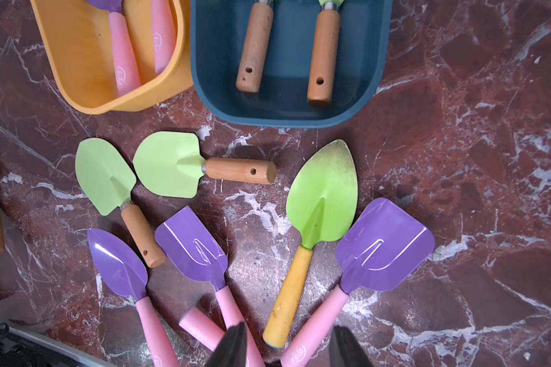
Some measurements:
Please report the distance between the lens and the light green shovel @ (322, 197). Answer in centimeters.
Answer:
I'd say 28.1 cm.
Please report the distance between the lens and the wooden handle @ (257, 171). Answer in centimeters.
Answer:
I'd say 26.4 cm.
Please report the distance between the lens and the blue tub @ (278, 106). Answer in centimeters.
Answer:
I'd say 28.1 cm.
